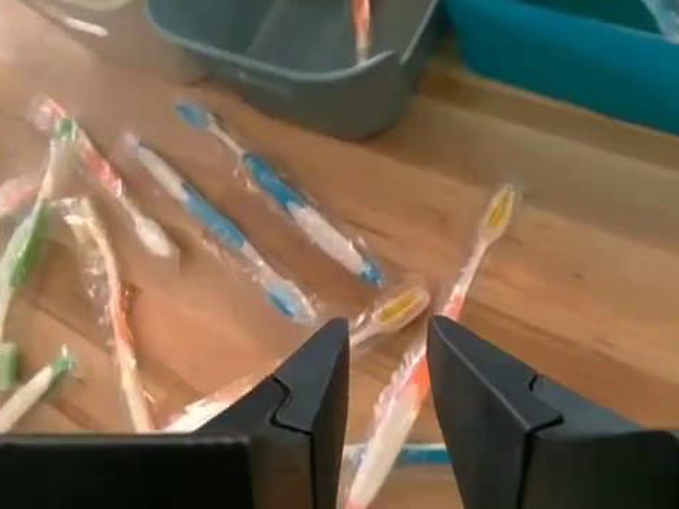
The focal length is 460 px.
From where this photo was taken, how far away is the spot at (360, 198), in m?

About 0.264 m from the camera.

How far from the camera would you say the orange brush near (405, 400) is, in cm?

Estimated at 21.6 cm.

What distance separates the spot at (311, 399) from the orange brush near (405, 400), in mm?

~161 mm

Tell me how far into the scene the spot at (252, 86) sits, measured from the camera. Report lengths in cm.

25.1 cm or so.

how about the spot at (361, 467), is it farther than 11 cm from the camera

yes

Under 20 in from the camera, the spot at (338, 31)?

yes

